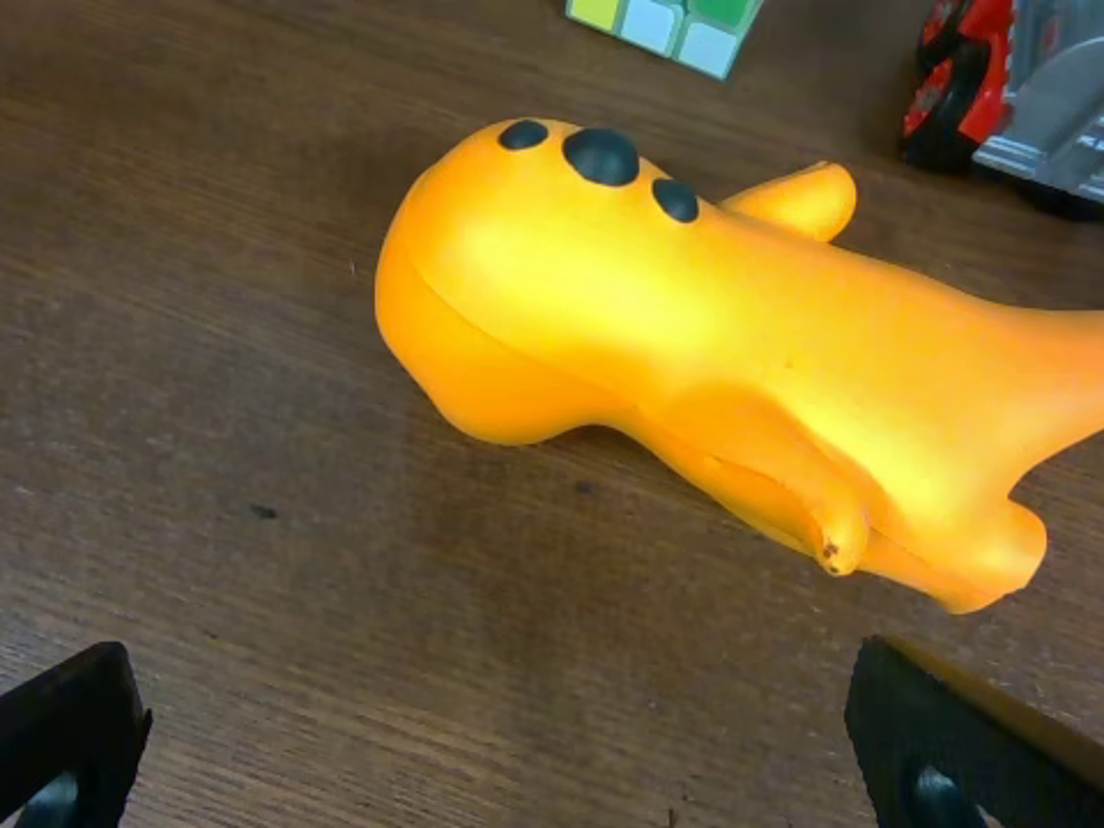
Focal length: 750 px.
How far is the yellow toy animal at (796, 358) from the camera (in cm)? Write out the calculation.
Actual span ≈ 12.9 cm
Endpoints: (389, 232), (1070, 443)
Apparent span = √((1070 − 389)² + (443 − 232)²) = 713 px
Depth = focal length × actual span ÷ apparent span = 750 × 12.9 ÷ 713 = 13.6 cm
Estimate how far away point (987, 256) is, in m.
0.219
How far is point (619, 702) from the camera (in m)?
0.162
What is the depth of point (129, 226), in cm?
20.0
